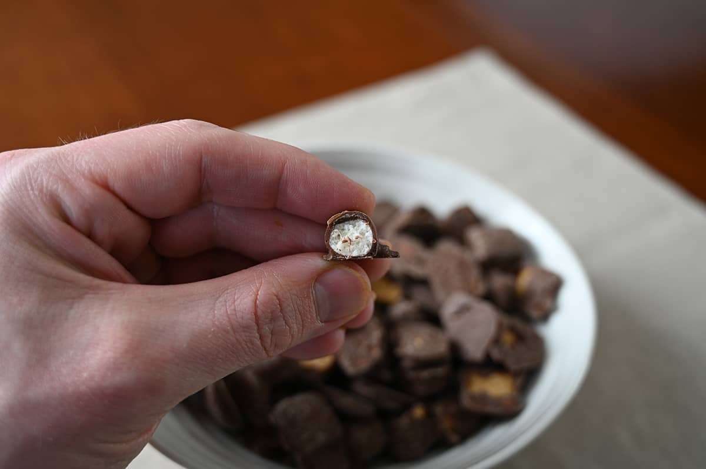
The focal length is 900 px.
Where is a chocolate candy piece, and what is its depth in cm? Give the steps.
Location: (353, 237)
Endpoints: (326, 228), (399, 254)
Size in the image = √((399 - 326)² + (254 - 228)²) = 77 px
True size ≈ 2.0 cm
Depth = focal length × true size / size in the image = 900 × 2.0 / 77 = 23.4 cm
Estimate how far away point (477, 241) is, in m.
0.309
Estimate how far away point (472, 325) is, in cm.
28.5
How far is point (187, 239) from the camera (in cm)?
26.0
